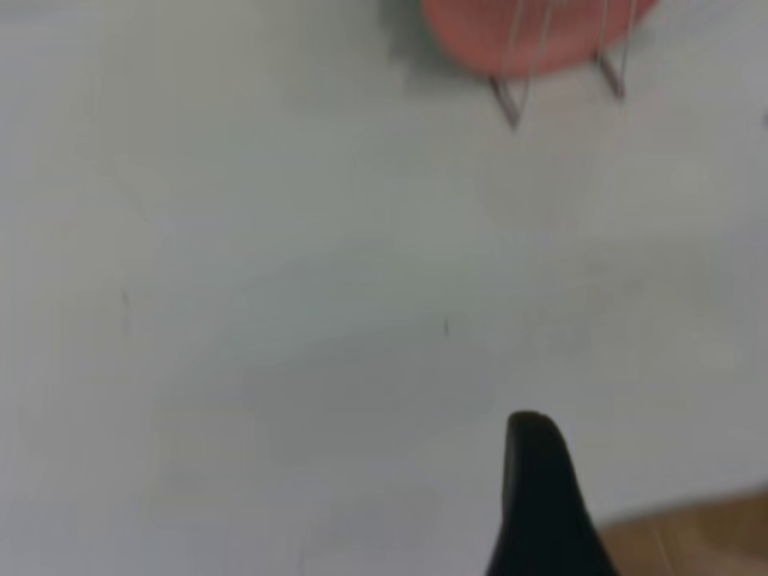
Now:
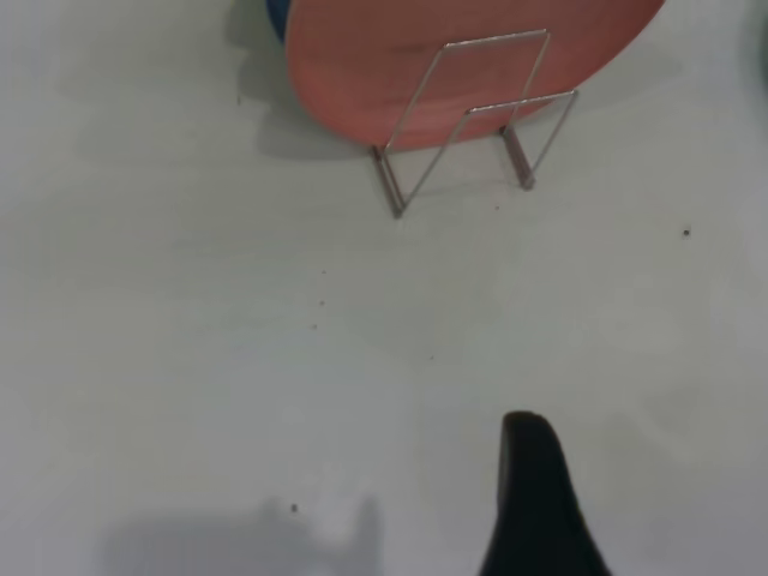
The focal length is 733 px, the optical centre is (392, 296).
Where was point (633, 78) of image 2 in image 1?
[707, 15]
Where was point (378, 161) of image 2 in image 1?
[496, 89]
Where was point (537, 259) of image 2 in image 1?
[633, 146]
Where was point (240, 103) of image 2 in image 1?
[390, 61]
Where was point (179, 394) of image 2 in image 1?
[353, 247]
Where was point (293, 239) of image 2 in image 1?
[432, 145]
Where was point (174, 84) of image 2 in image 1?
[343, 54]
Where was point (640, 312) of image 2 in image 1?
[729, 179]
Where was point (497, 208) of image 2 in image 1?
[596, 113]
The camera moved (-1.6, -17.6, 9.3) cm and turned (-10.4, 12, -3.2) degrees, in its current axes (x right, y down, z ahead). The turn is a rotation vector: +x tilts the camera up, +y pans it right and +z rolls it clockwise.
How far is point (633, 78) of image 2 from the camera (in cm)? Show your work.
Match in image 1: (707, 15)
Lens distortion: small
With the camera's turn undone = (707, 15) rotated by (10.4, -12, 3.2) degrees = (575, -110)
Shift in y = -110 - 78 = -188 px
Pixels from centre = -110 - 296 = -406 px
Depth = (focal length * move down - pixels from centre * move ahead) / shift = (733 * (-17.6) - (-406) * 9.3) / (-188) = (-12900.8 - (-3775.8)) / (-188) = -9125 / (-188) = 48.5 cm
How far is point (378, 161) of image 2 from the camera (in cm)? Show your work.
Match in image 1: (496, 89)
Lens distortion: small
With the camera's turn undone = (496, 89) rotated by (10.4, -12, 3.2) degrees = (359, -59)
Shift in y = -59 - 161 = -220 px
Pixels from centre = -59 - 296 = -355 px
Depth = (focal length * move down - pixels from centre * move ahead) / shift = (733 * (-17.6) - (-355) * 9.3) / (-220) = (-12900.8 - (-3301.5)) / (-220) = -9599.3 / (-220) = 43.6 cm
